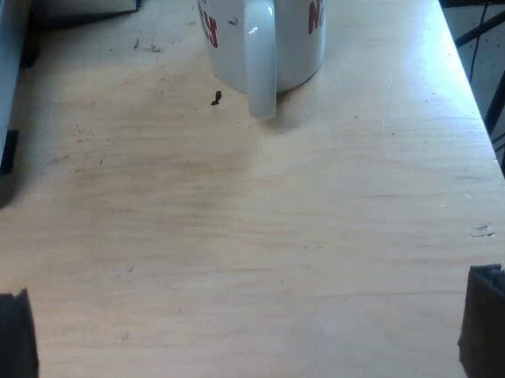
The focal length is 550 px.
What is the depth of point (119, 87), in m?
0.393
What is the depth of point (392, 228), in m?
0.310
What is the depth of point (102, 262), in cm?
31.8
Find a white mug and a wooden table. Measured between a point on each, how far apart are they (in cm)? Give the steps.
White mug: pixel (268, 26), depth ≈ 29.5 cm
Wooden table: pixel (209, 242), depth ≈ 31.7 cm
Offset across the image ≈ 12.2 cm
Depth offset = 31.7 - 29.5 = 2.2 cm
Straight-line distance = √(offset across the image² + depth offset²) = √(12.2² + 2.2²) = 12.4 cm
